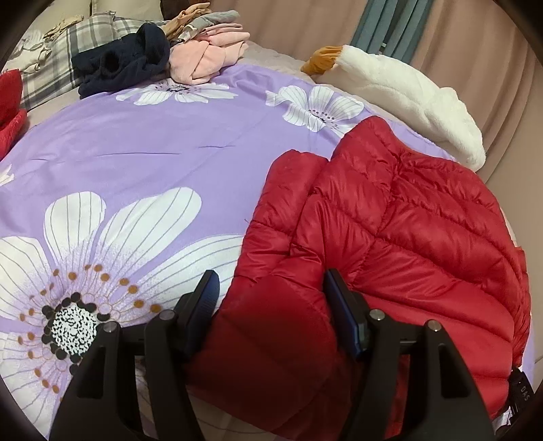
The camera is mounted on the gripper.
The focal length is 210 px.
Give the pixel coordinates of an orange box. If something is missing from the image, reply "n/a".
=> n/a
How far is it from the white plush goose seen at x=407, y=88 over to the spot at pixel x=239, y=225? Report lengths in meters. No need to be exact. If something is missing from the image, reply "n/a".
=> 0.54
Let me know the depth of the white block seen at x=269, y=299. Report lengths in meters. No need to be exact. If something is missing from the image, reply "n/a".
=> n/a
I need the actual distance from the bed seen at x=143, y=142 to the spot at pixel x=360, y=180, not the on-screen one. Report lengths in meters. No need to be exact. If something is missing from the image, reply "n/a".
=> 0.22
